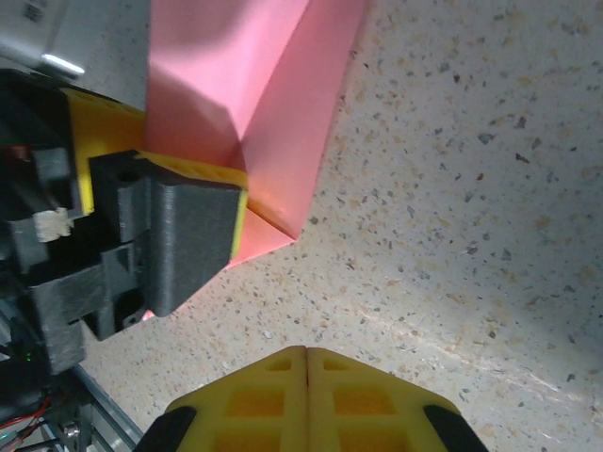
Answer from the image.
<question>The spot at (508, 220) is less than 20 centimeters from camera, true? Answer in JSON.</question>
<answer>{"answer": true}</answer>
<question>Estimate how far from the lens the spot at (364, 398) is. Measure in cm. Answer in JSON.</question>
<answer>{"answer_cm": 7.2}</answer>
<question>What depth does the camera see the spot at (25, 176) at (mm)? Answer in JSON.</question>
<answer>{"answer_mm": 103}</answer>
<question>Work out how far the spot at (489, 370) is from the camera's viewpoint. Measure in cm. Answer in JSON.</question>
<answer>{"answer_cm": 11.7}</answer>
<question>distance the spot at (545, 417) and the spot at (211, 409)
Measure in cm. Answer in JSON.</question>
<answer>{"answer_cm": 10.2}</answer>
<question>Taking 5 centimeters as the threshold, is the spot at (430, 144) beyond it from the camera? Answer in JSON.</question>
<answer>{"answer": true}</answer>
